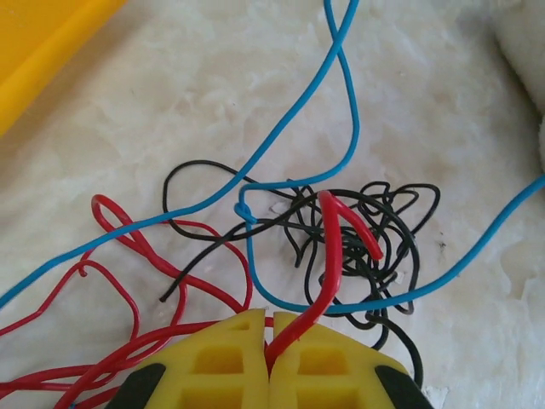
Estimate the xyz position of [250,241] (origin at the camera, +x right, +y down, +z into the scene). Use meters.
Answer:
(-0.007, 0.015, 0.148)

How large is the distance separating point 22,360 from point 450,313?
19.0 cm

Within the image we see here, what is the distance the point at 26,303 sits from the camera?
0.364 feet

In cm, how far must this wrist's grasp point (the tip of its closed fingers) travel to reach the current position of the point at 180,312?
4.7

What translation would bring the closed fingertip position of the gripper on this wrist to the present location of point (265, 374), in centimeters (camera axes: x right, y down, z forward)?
(-0.1, -0.3, -3.2)

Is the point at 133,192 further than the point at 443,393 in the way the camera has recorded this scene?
No

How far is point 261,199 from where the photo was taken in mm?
159

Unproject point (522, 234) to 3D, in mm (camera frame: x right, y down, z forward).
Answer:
(173, 19, 225)

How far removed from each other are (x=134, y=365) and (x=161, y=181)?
72mm

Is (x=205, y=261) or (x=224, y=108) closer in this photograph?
(x=205, y=261)

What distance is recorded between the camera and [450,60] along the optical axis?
0.272 metres

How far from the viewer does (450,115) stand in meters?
0.244

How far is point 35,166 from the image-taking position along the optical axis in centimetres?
12.7

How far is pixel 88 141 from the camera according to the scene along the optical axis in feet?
0.453

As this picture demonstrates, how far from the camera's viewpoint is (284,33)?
0.208 m

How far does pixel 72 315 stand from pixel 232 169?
0.284 ft

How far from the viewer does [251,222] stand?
0.493ft

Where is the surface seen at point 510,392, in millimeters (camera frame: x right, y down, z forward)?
(127, 96, 173)

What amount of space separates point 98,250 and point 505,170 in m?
0.271

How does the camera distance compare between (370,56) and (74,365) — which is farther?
(370,56)

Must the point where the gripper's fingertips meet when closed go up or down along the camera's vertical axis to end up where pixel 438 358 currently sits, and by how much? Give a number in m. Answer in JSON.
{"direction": "down", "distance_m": 0.040}

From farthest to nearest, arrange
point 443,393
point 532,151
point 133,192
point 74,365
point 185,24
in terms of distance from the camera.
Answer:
point 532,151 → point 185,24 → point 443,393 → point 133,192 → point 74,365

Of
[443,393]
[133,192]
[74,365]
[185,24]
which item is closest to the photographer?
[74,365]

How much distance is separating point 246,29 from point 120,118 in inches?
3.85

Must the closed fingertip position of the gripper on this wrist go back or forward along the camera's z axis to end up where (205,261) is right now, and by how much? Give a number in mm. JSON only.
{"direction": "forward", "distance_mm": 45}

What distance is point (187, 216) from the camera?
0.143 meters

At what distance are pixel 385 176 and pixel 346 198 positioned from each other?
1.53 inches
